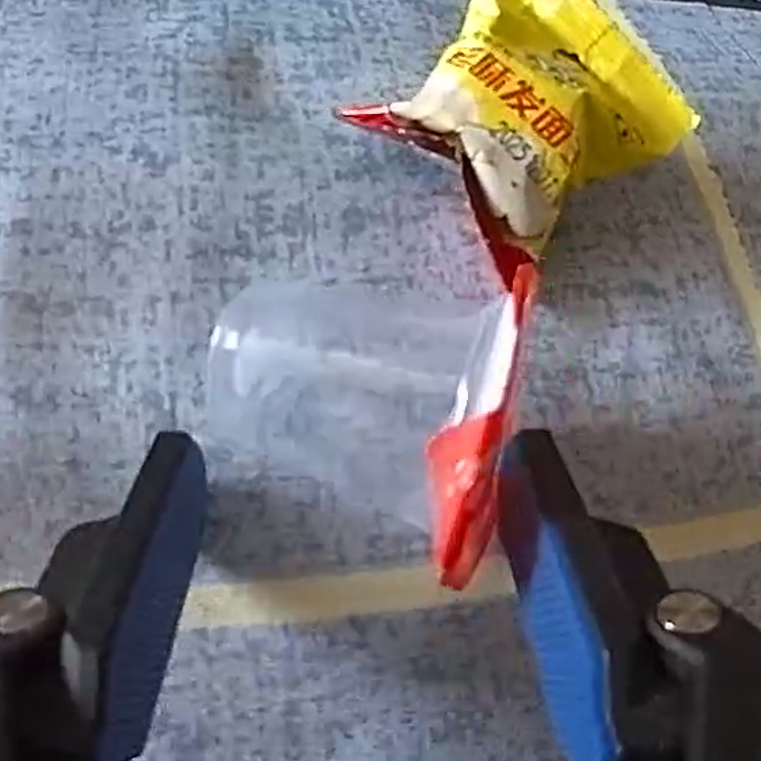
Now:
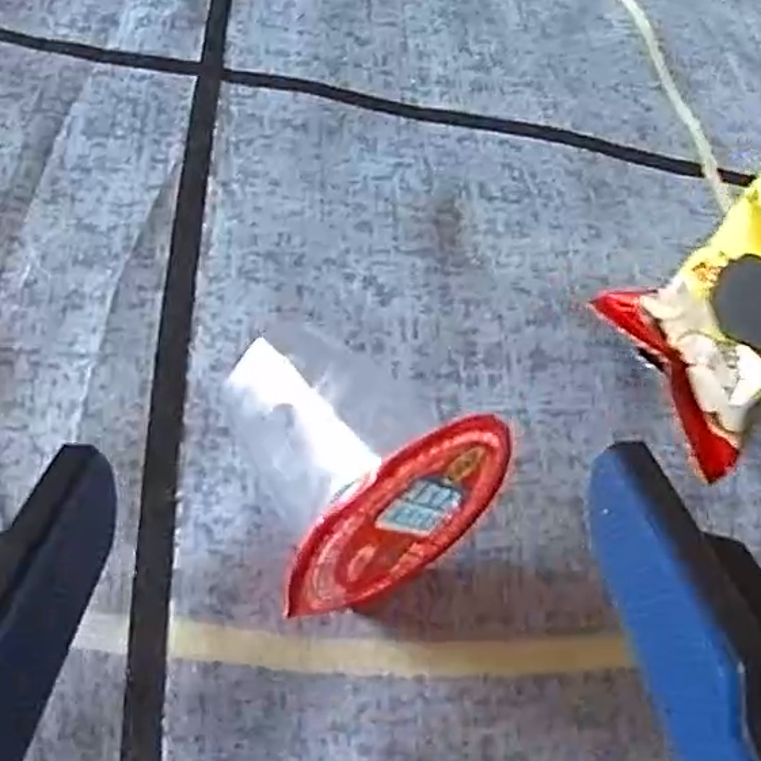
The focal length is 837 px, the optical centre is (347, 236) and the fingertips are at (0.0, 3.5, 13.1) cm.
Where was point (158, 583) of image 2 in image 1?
out of view
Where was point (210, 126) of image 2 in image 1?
out of view
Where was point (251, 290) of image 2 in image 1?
[0, 182]
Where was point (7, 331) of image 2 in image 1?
out of view
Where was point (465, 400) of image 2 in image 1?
[257, 278]
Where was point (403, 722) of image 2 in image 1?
[178, 687]
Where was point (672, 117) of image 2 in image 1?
out of view
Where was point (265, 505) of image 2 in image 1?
[4, 430]
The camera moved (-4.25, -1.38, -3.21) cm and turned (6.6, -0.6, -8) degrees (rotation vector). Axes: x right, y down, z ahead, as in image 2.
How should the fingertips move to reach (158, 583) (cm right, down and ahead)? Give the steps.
In image 1: out of view, so can't triangulate
Depth by eye ≈ 13.6 cm
Right of the camera ≈ -3.3 cm
Down from the camera ≈ 6.1 cm
From the fingertips = (right, down, depth) − fingertips = (-3.3, 6.1, 13.6) − (0.0, 3.5, 13.1) = (-3.3, 2.6, 0.5) cm
Is that point where the fingertips would close? no
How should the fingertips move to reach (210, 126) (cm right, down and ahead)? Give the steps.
In image 1: out of view, so can't triangulate
Depth by eye ≈ 21.8 cm
Right of the camera = (x − centre x) × depth / focal length = (210 − 347) × 21.8 / 837 = -3.6 cm
Down from the camera = (y − centre y) × depth / focal length = (126 − 236) × 21.8 / 837 = -2.9 cm
From the fingertips = (right, down, depth) − fingertips = (-3.6, -2.9, 21.8) − (0.0, 3.5, 13.1) = (-3.6, -6.4, 8.7) cm
Is that point where the fingertips would close? no
